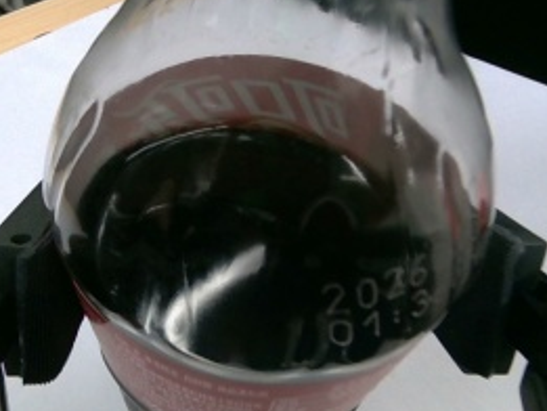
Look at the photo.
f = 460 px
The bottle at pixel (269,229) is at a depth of 6.4 centimetres.
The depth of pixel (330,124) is 6.6 centimetres.
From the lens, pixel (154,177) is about 6.4 centimetres away.
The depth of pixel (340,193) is 6.5 centimetres.
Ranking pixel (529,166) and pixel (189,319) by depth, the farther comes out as pixel (529,166).
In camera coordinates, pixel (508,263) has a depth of 8.1 centimetres.
